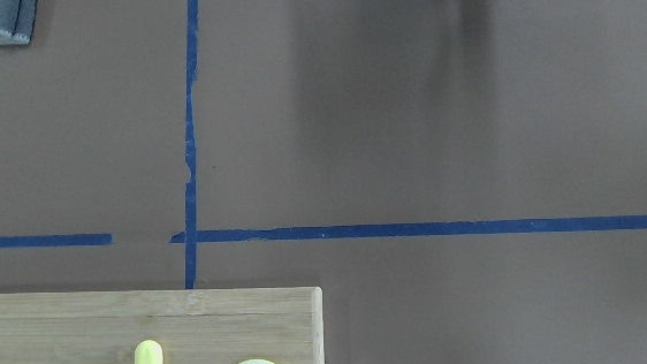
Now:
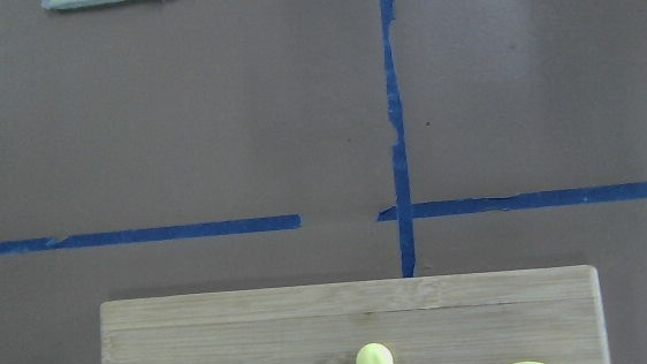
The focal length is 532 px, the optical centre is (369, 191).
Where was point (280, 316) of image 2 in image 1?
[84, 314]
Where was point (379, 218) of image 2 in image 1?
[171, 240]
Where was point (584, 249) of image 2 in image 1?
[318, 274]
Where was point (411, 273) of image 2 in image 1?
[191, 285]
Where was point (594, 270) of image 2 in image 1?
[318, 290]
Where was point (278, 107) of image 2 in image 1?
[101, 145]
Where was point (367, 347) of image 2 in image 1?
[144, 342]
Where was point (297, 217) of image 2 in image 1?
[110, 235]
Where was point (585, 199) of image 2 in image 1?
[322, 236]
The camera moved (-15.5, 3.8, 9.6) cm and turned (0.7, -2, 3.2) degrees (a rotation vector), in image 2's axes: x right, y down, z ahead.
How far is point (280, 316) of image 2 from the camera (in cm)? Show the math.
In image 1: (84, 314)
Lens distortion: small
Without the rotation = (84, 314) rotated by (-0.7, 2, -3.2) degrees = (114, 334)
Parallax in x = 114 - 280 = -166 px
Pixels from centre = 114 - 369 = -255 px
Depth = (focal length * move right - pixels from centre * move ahead) / parallax = (532 * (-15.5) - (-255) * 9.6) / (-166) = (-8246 - (-2448)) / (-166) = -5798 / (-166) = 34.9 cm
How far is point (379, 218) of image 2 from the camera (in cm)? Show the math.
In image 1: (171, 240)
Lens distortion: small
Without the rotation = (171, 240) rotated by (-0.7, 2, -3.2) degrees = (195, 256)
Parallax in x = 195 - 379 = -184 px
Pixels from centre = 195 - 369 = -174 px
Depth = (focal length * move right - pixels from centre * move ahead) / parallax = (532 * (-15.5) - (-174) * 9.6) / (-184) = (-8246 - (-1670.4)) / (-184) = -6575.6 / (-184) = 35.7 cm
